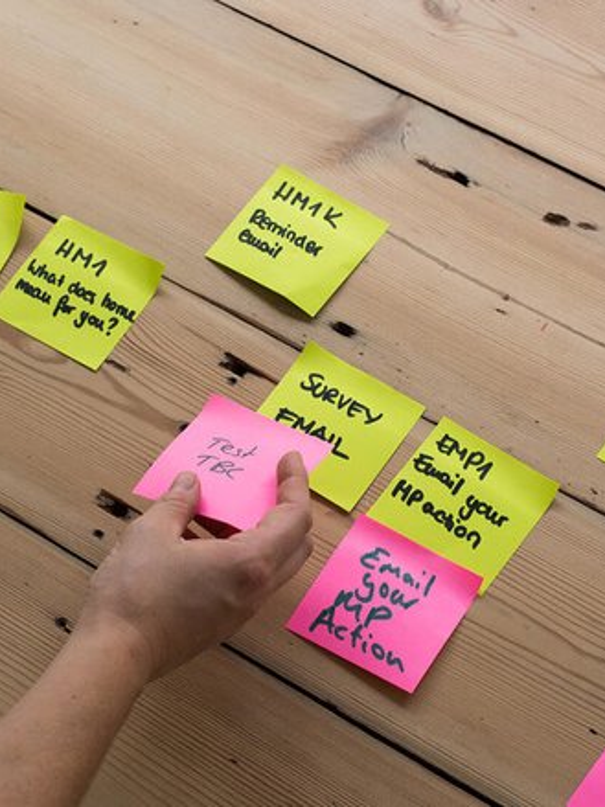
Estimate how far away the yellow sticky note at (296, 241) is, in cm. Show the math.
Endpoints: (241, 208), (353, 272)
Real size ≈ 9.8 cm
Size in pixels = √((353 − 241)² + (272 − 208)²) = 129 px
Focal length ≈ 1350 px
Distance = focal length × real size ÷ size in pixels = 1350 × 9.8 ÷ 129 = 102.6 cm
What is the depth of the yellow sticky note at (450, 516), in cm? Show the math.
Endpoints: (407, 461), (525, 541)
Real size ≈ 9.8 cm
Size in pixels = √((525 − 407)² + (541 − 461)²) = 143 px
Distance = focal length × real size ÷ size in pixels = 1350 × 9.8 ÷ 143 = 92.5 cm
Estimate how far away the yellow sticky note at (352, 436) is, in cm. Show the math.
Endpoints: (279, 381), (389, 461)
Real size ≈ 9.7 cm
Size in pixels = √((389 − 279)² + (461 − 381)²) = 136 px
Distance = focal length × real size ÷ size in pixels = 1350 × 9.7 ÷ 136 = 96.3 cm
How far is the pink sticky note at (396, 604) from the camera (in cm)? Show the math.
Endpoints: (320, 570), (449, 640)
Real size ≈ 9.8 cm
Size in pixels = √((449 − 320)² + (640 − 570)²) = 147 px
Distance = focal length × real size ÷ size in pixels = 1350 × 9.8 ÷ 147 = 90.0 cm
